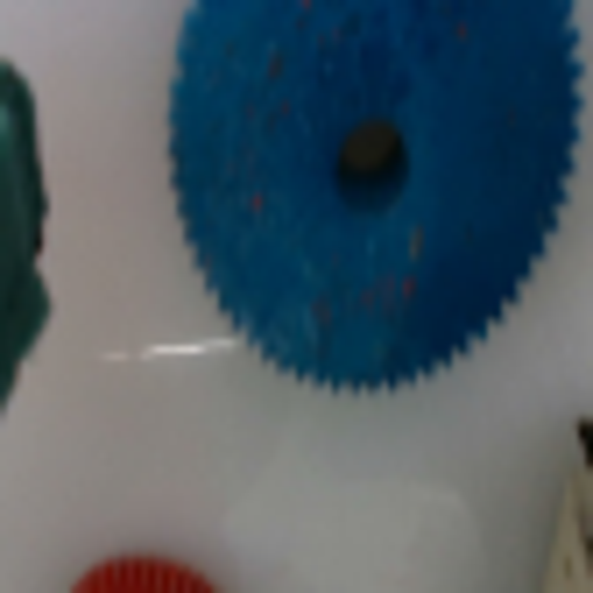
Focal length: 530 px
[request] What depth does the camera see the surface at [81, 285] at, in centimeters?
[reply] 29.1 centimeters.
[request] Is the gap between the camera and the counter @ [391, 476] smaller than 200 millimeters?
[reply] Nope.
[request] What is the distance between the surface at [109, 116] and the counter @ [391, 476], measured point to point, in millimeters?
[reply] 260 millimeters.
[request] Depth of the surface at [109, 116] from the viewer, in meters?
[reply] 0.262 meters.
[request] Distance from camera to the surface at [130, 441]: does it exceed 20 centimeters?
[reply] Yep.
